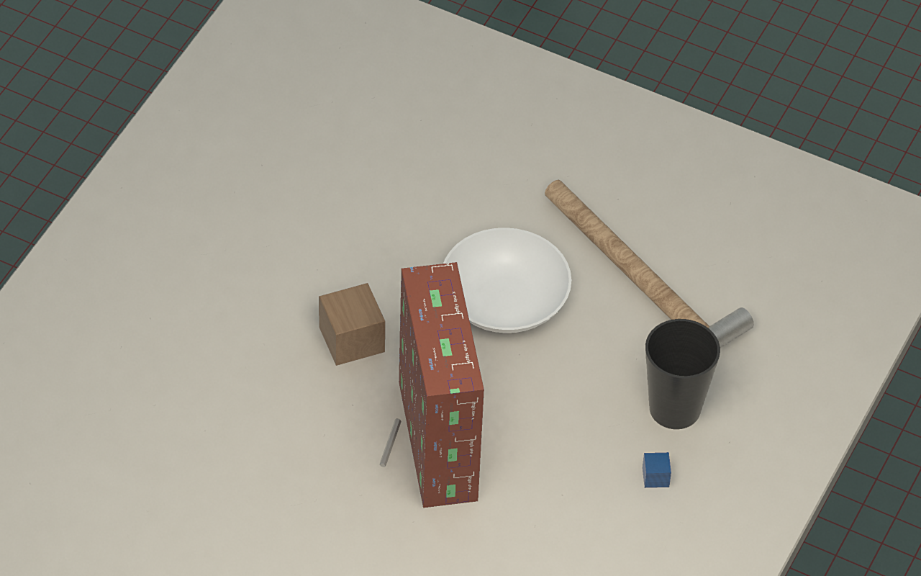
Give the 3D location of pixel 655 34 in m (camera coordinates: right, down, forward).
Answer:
(0.300, -0.389, 5.212)

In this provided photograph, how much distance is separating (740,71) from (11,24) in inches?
43.89

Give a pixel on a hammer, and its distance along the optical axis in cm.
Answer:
[640,268], 382.8 cm

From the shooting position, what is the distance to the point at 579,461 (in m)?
3.690

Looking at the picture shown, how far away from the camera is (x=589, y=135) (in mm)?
3984

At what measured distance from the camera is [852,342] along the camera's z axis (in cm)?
380.3

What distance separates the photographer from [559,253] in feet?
12.543

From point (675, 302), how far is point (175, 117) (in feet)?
2.102

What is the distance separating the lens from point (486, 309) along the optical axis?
3.813 meters

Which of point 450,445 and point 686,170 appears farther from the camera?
point 686,170

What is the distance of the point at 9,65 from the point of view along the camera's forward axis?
16.847 feet

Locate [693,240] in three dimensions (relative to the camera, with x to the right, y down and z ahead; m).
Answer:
(0.266, -0.055, 3.889)

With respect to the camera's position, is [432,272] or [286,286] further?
[286,286]

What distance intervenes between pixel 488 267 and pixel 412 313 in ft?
1.007

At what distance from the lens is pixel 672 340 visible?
369.7 cm

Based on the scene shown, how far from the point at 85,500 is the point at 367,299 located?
0.383 metres

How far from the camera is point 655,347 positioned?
3.688 metres

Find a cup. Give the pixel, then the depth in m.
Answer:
(679,371), 3.731 m

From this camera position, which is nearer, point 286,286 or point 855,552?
point 286,286
